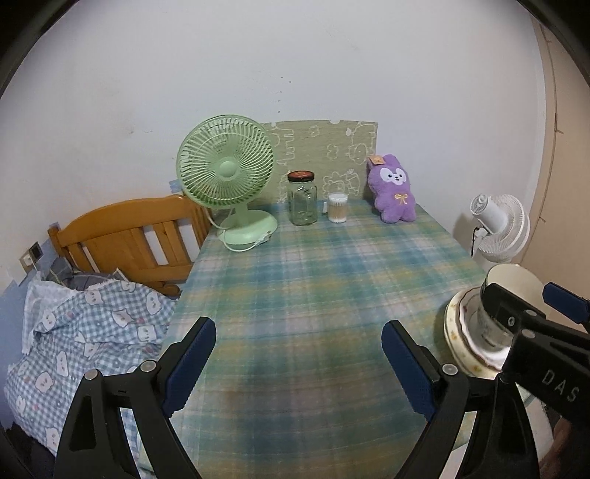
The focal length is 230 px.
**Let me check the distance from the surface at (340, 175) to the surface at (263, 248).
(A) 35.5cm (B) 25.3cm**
(A)

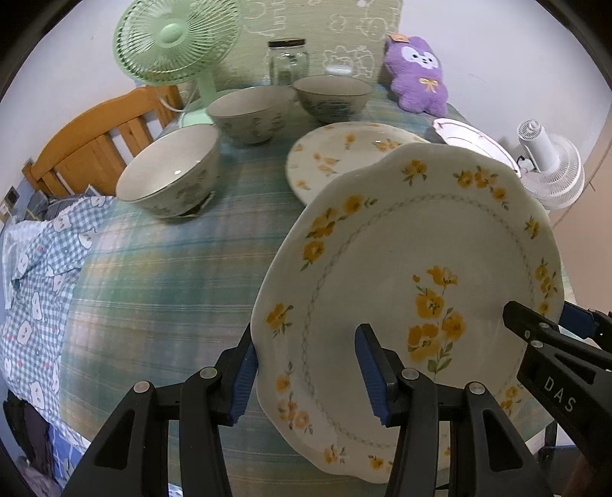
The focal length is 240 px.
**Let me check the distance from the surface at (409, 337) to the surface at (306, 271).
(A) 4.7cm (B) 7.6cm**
(B)

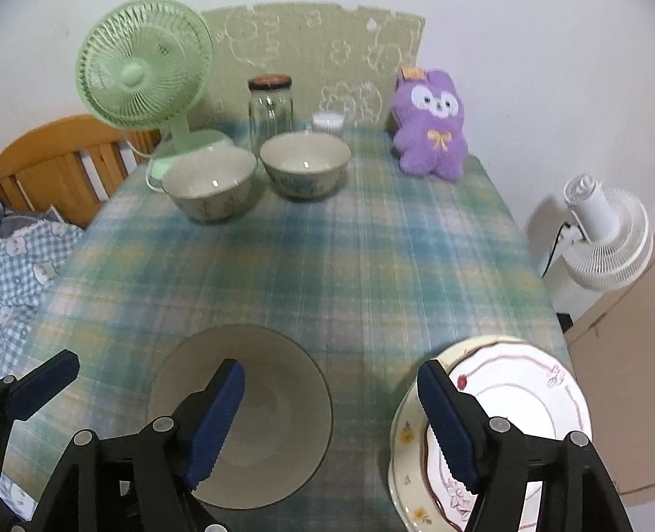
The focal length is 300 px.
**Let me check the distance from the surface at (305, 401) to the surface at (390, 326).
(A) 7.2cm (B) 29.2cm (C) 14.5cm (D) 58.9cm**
(C)

